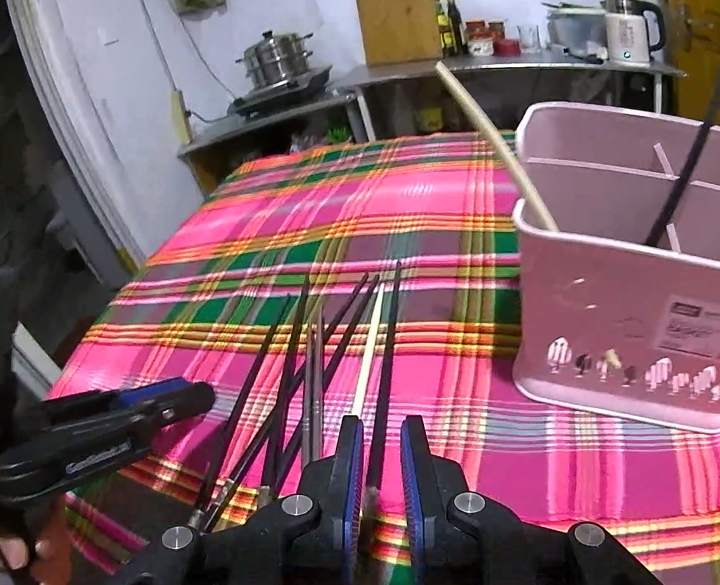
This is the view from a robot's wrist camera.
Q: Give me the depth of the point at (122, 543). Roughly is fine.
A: 19 centimeters
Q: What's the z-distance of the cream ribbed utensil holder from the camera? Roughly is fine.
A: I can't see the cream ribbed utensil holder here.
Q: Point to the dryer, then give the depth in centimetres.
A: The camera can't see the dryer from here.
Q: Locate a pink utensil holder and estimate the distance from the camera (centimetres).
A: (658, 297), 13 centimeters
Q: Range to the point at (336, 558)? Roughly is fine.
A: 6 centimeters
